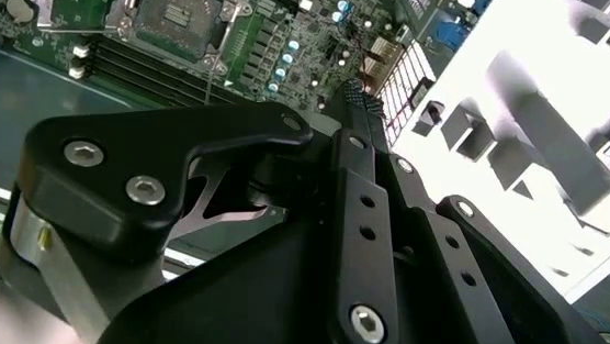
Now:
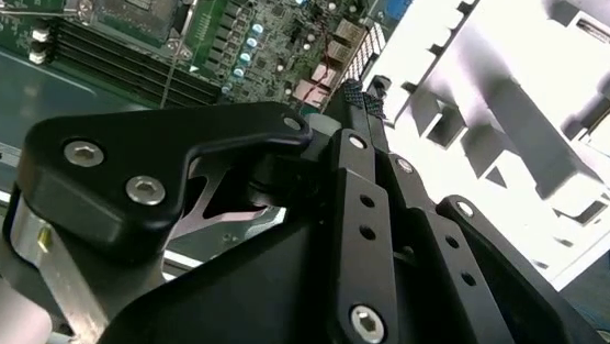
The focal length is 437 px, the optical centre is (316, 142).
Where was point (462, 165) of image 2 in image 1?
[489, 176]
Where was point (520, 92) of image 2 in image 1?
[548, 107]
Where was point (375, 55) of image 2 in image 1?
[427, 80]
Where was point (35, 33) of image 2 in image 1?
[76, 49]
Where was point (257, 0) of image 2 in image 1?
[294, 18]
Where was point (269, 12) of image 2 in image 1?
[305, 29]
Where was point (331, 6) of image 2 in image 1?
[367, 23]
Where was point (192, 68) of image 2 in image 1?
[227, 83]
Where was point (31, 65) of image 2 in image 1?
[69, 80]
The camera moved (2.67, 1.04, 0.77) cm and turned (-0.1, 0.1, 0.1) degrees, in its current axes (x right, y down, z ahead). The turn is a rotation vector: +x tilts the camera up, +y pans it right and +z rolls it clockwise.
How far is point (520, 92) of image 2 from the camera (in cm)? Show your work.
Match in image 1: (548, 107)
Lens distortion: small
Without the rotation = (548, 107) rotated by (0.1, -0.1, -0.1) degrees = (547, 106)
Shift in x = 547 - 520 = 27 px
Pixels from centre = 547 - 316 = 231 px
Depth = (focal length * move right - pixels from centre * move ahead) / shift = (437 * 2.67 - 231 * 0.77) / 27 = (1166.79 - 177.87) / 27 = 988.92 / 27 = 36.6 cm
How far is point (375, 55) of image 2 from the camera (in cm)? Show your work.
Match in image 1: (427, 80)
Lens distortion: small
Without the rotation = (427, 80) rotated by (0.1, -0.1, -0.1) degrees = (426, 79)
Shift in x = 426 - 375 = 51 px
Pixels from centre = 426 - 316 = 110 px
Depth = (focal length * move right - pixels from centre * move ahead) / shift = (437 * 2.67 - 110 * 0.77) / 51 = (1166.79 - 84.7) / 51 = 1082.09 / 51 = 21.2 cm
